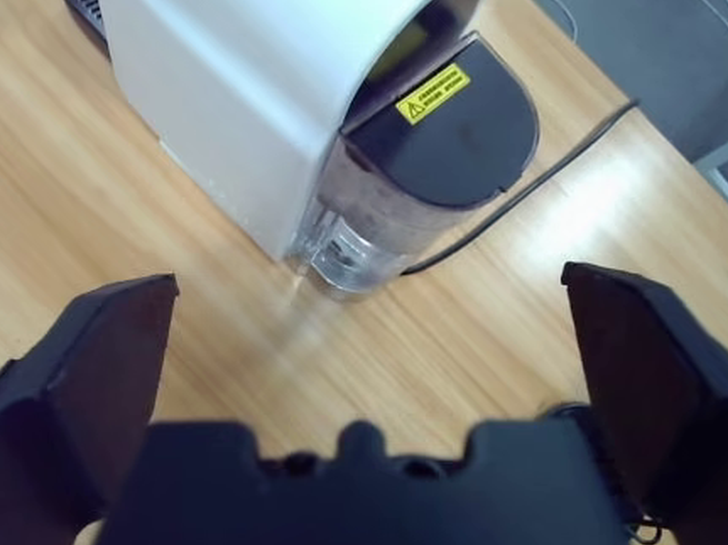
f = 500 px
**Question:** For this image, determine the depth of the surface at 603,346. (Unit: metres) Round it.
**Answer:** 0.10 m.

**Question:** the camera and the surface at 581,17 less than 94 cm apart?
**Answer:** No.

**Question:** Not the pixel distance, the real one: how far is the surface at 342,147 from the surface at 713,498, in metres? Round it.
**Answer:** 0.19 m.

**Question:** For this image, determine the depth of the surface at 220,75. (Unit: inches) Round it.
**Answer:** 10 in.

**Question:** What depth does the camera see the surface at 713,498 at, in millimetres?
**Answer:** 74 mm.

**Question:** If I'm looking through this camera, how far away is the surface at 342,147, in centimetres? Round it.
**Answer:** 23 cm.

